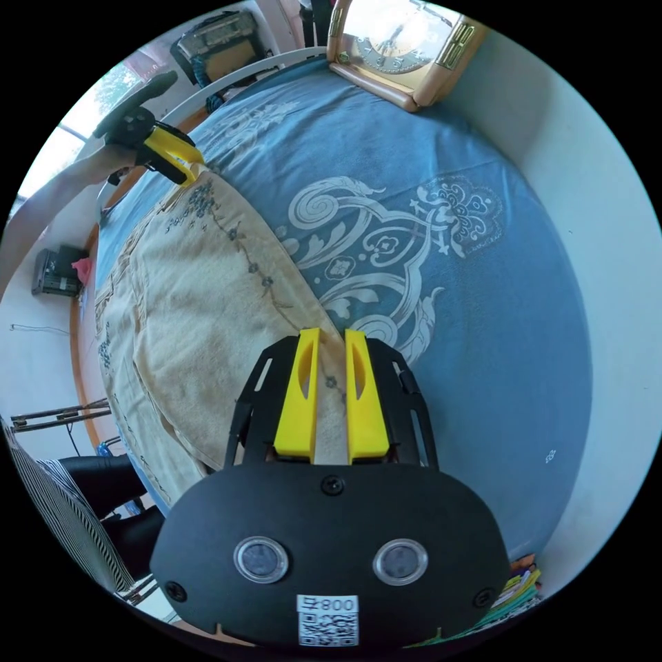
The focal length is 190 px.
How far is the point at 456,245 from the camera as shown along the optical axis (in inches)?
6.15

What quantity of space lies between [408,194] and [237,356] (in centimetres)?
25.0

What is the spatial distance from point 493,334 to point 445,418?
9.5cm

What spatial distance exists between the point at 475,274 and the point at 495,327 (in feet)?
0.181

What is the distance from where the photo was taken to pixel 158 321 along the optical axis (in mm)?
199

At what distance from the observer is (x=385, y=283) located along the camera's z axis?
0.549 feet

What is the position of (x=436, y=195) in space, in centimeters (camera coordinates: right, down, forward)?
(11.3, -15.3, 15.8)

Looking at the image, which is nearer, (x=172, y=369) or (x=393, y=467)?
(x=393, y=467)

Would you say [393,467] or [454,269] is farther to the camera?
[454,269]

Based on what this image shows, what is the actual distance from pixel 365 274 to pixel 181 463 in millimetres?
338

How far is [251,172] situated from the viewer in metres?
0.191

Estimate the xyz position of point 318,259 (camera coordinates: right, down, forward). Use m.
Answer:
(-0.013, -0.074, 0.177)

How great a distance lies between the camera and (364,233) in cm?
17.0

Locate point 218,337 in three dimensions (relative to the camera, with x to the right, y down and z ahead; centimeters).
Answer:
(-12.4, 0.1, 19.1)

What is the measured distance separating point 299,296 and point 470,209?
211mm

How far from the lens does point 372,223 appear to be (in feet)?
0.555

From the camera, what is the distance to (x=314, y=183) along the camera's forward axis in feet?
0.586

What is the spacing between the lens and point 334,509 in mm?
39

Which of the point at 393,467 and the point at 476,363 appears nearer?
the point at 393,467

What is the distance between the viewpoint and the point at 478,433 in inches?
5.90

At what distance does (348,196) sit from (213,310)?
0.631 feet
